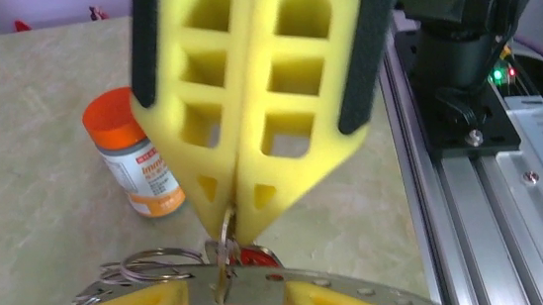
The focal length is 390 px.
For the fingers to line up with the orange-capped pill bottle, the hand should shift 7.6 centimetres left.
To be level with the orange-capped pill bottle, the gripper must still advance 18.1 centimetres.
